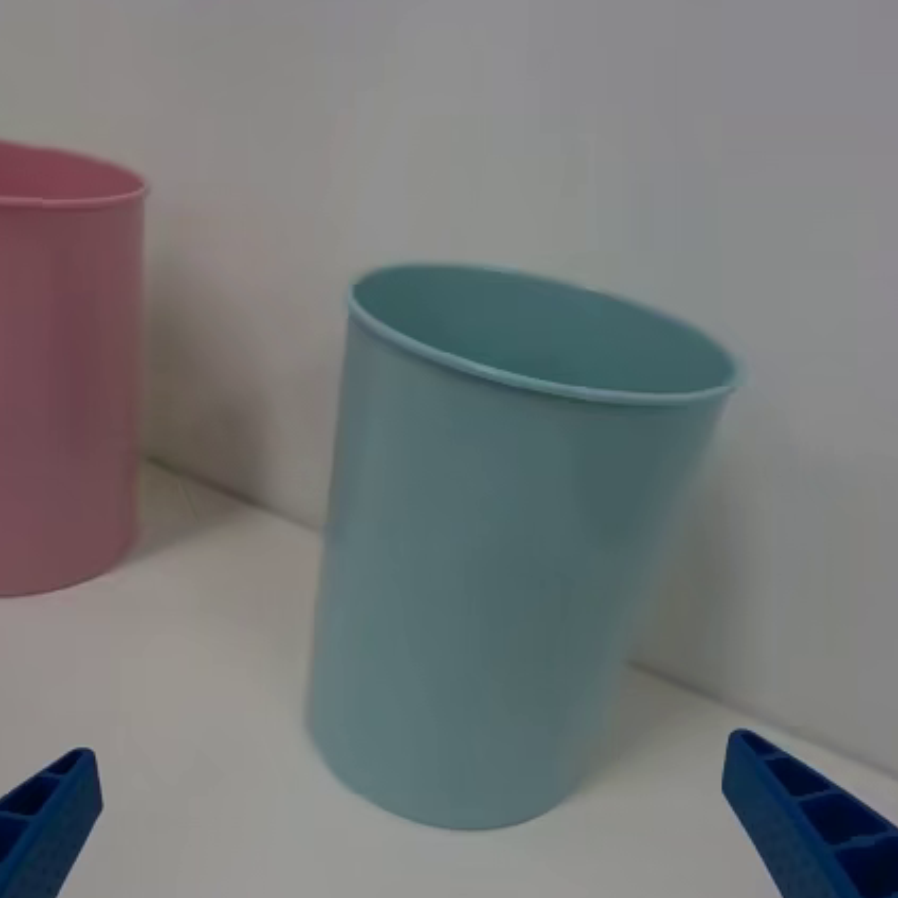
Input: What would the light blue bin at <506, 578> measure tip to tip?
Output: about 264 millimetres
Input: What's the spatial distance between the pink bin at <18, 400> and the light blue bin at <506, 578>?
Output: about 273 millimetres
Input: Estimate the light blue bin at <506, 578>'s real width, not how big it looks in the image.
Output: about 140 millimetres
